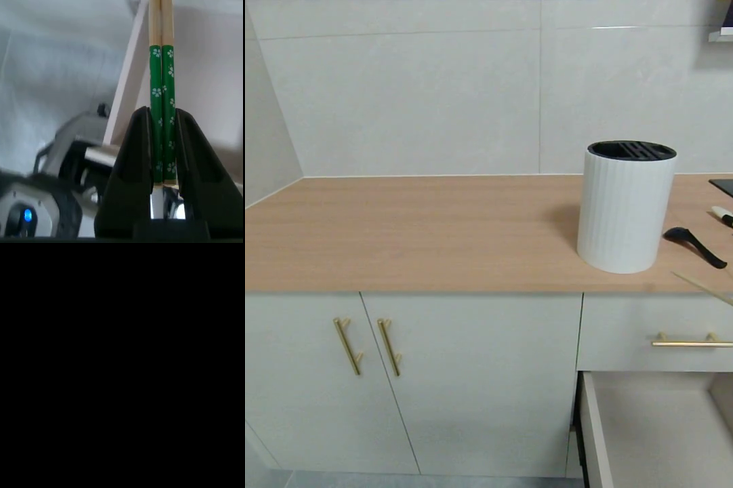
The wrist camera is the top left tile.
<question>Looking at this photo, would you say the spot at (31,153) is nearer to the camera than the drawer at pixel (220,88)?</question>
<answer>no</answer>
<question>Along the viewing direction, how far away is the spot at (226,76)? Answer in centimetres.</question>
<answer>59 centimetres</answer>
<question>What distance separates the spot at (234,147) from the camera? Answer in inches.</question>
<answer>23 inches</answer>
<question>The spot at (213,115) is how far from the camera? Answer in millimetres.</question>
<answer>604 millimetres</answer>
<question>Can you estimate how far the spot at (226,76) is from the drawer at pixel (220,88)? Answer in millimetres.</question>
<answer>37 millimetres</answer>
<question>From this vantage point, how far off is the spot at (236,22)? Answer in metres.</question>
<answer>0.57 metres</answer>
